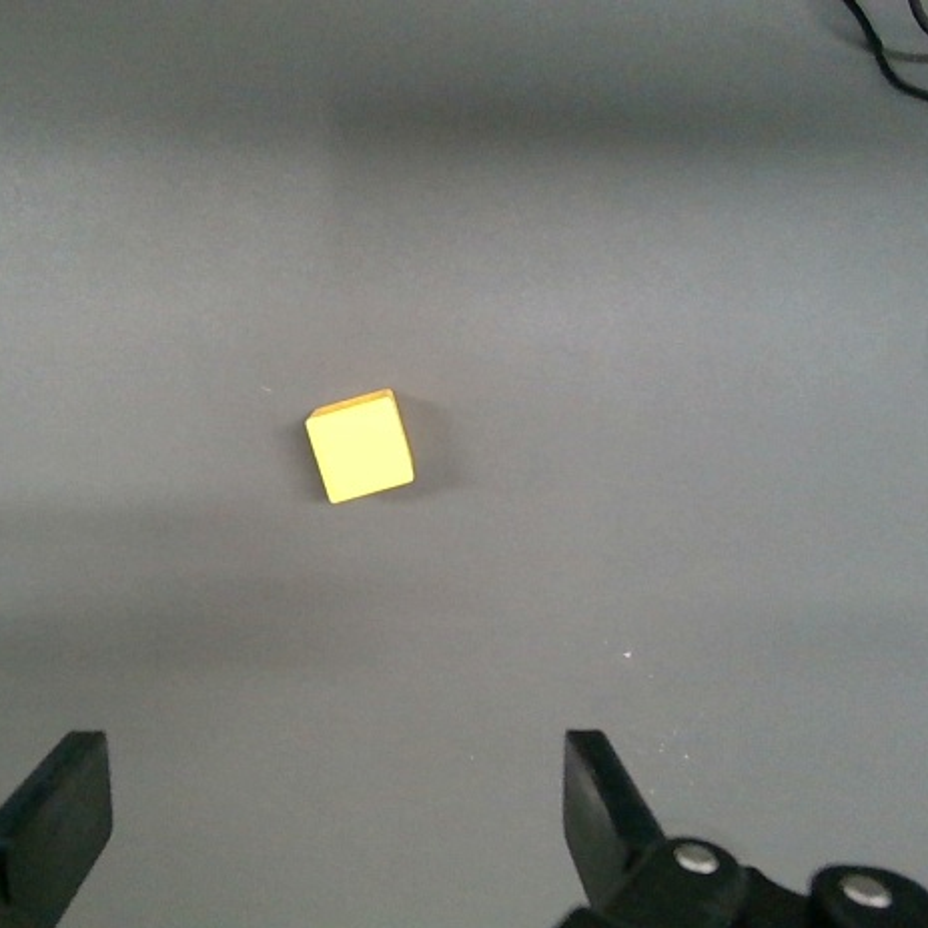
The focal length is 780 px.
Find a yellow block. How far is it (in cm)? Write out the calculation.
Position in the image: (359, 439)
Edges: (347, 399), (373, 492)
Apparent size = √((373 − 347)² + (492 − 399)²) = 97 px
Physical size ≈ 5.4 cm
Depth = focal length × physical size / apparent size = 780 × 5.4 / 97 = 43.4 cm
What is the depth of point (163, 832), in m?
0.541
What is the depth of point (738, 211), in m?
0.448
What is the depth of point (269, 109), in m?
0.442
